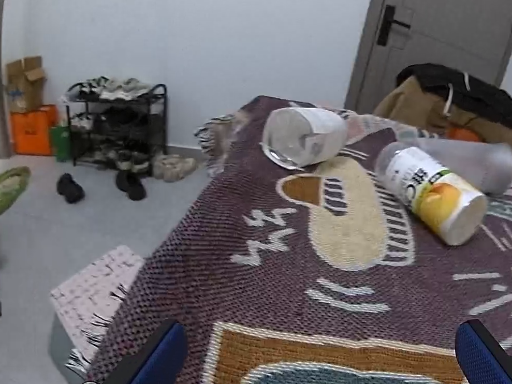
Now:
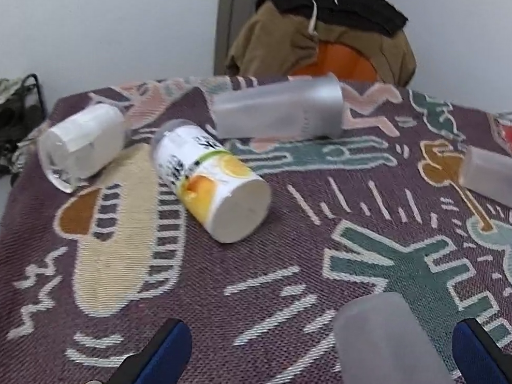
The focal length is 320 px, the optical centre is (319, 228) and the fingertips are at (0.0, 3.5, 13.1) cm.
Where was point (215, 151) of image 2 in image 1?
[449, 170]
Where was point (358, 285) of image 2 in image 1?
out of view
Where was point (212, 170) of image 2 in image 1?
[454, 181]
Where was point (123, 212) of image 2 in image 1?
[350, 200]
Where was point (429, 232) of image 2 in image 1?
out of view
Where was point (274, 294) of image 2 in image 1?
[488, 287]
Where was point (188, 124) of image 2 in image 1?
[415, 147]
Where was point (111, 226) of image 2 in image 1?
[341, 207]
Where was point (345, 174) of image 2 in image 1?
[510, 223]
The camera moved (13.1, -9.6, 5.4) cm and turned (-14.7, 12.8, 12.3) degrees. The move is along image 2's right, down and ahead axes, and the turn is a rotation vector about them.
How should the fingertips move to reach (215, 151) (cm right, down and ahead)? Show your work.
In image 1: (449, 170)
Lens distortion: too large to triangulate
Depth by eye ≈ 25.1 cm
Right of the camera ≈ -8.7 cm
Down from the camera ≈ -6.4 cm
From the fingertips = (right, down, depth) − fingertips = (-8.7, -6.4, 25.1) − (0.0, 3.5, 13.1) = (-8.7, -9.9, 12.0) cm
Is that point where the fingertips would close? no
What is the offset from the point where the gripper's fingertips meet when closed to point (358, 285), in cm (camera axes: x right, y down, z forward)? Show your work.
In image 1: out of view, so can't triangulate
Depth by eye ≈ 26.4 cm
Right of the camera = (x − centre x) × depth / focal length = (358 − 319) × 26.4 / 320 = 3.2 cm
Down from the camera = (y − centre y) × depth / focal length = (285 − 228) × 26.4 / 320 = 4.7 cm
From the fingertips = (right, down, depth) − fingertips = (3.2, 4.7, 26.4) − (0.0, 3.5, 13.1) = (3.2, 1.2, 13.3) cm
Is that point where the fingertips would close? no
